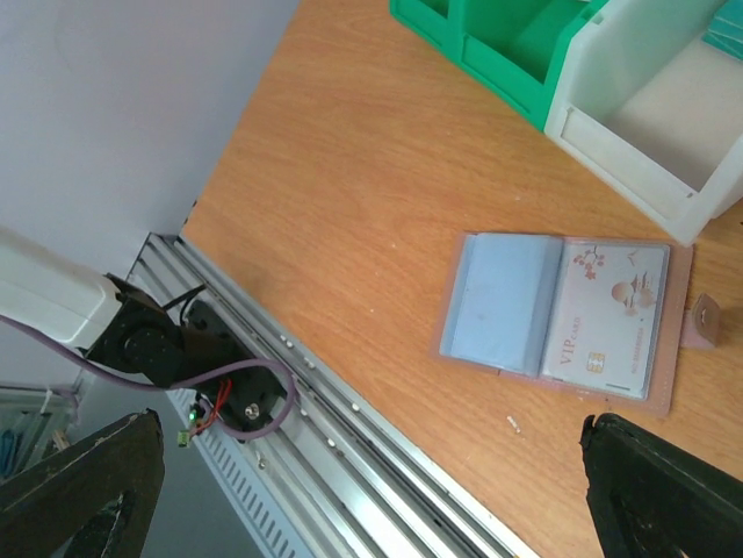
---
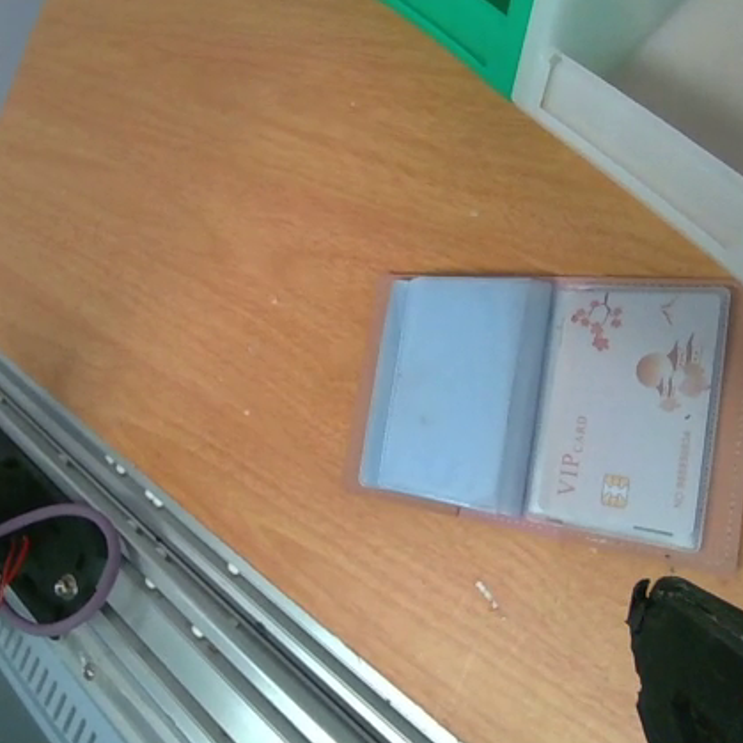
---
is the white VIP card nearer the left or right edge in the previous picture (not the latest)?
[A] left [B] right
B
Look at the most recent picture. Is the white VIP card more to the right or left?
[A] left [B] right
B
